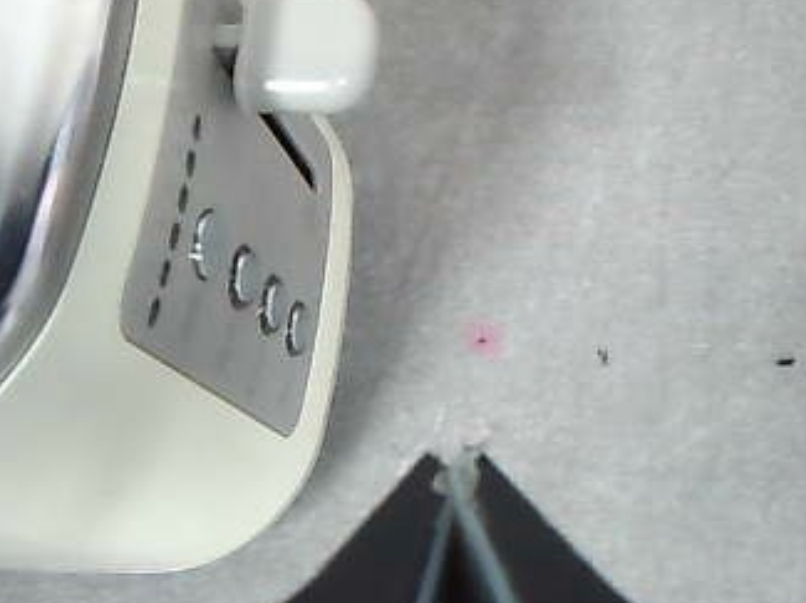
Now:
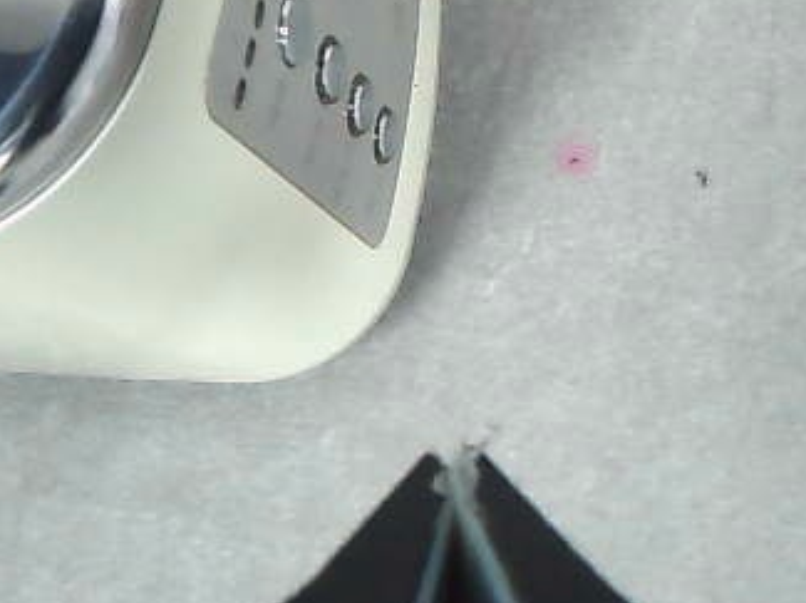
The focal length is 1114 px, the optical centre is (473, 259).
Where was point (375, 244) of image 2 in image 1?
[288, 433]
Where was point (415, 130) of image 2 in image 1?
[327, 319]
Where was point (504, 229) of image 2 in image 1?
[416, 408]
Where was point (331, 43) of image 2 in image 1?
[244, 251]
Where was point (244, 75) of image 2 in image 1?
[158, 295]
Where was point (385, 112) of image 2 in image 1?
[297, 307]
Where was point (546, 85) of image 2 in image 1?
[455, 269]
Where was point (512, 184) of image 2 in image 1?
[423, 365]
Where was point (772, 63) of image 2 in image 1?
[663, 248]
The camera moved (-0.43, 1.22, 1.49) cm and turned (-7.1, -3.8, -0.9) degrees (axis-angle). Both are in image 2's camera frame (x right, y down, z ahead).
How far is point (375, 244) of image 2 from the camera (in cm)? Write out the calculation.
In image 1: (288, 433)
Lens distortion: small
With the camera's turn undone = (288, 433) rotated by (7.1, 3.8, 0.9) degrees = (363, 290)
Shift in y = 290 − 244 = 46 px
Pixels from centre = 290 − 259 = 31 px
Depth = (focal length × move down − pixels from centre × move ahead) ÷ shift = (1114 × 1.22 − 31 × 1.49) ÷ 46 = (1359.08 − 46.19) ÷ 46 = 1312.89 ÷ 46 = 28.5 cm
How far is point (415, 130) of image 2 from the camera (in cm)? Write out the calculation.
In image 1: (327, 319)
Lens distortion: small
With the camera's turn undone = (327, 319) rotated by (7.1, 3.8, 0.9) degrees = (402, 179)
Shift in y = 179 − 130 = 49 px
Pixels from centre = 179 − 259 = -80 px
Depth = (focal length × move down − pixels from centre × move ahead) ÷ shift = (1114 × 1.22 − (-80) × 1.49) ÷ 49 = (1359.08 − (-119.2)) ÷ 49 = 1478.28 ÷ 49 = 30.2 cm
